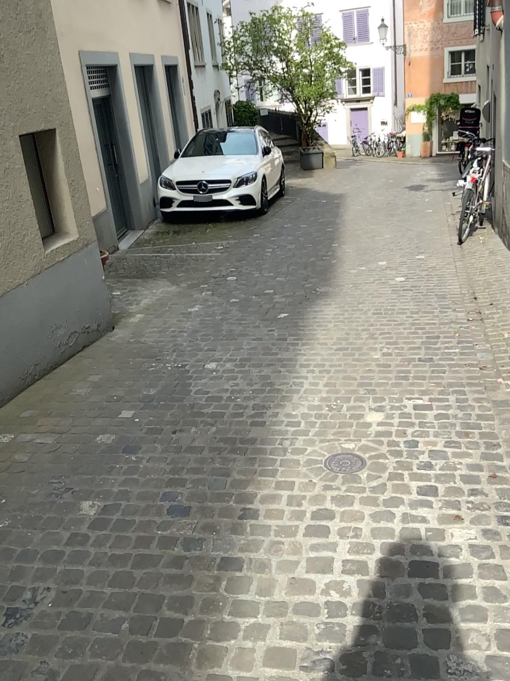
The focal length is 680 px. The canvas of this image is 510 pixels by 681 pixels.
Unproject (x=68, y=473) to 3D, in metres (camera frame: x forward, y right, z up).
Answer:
(3.06, -0.83, -0.59)

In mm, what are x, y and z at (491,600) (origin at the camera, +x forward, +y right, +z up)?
(2113, 734, -806)

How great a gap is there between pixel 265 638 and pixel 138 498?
956 mm

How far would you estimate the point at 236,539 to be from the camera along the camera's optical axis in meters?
2.50

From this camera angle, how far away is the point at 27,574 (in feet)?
7.87

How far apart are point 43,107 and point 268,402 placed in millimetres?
2569

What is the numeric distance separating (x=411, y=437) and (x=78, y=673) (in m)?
1.76

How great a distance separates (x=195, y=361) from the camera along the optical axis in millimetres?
4322

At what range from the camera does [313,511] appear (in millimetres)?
2644

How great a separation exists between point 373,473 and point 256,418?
2.60ft

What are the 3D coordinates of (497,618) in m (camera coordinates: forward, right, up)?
(2.04, 0.73, -0.83)

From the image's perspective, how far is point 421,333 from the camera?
4.45 meters

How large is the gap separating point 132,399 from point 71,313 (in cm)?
127

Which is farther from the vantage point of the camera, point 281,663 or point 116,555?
point 116,555

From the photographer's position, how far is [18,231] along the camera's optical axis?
161 inches

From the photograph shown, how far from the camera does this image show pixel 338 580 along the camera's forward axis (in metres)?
2.25

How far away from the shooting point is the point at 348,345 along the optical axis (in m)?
4.37

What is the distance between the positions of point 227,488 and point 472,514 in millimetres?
978

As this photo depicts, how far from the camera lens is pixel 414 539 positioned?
2420mm
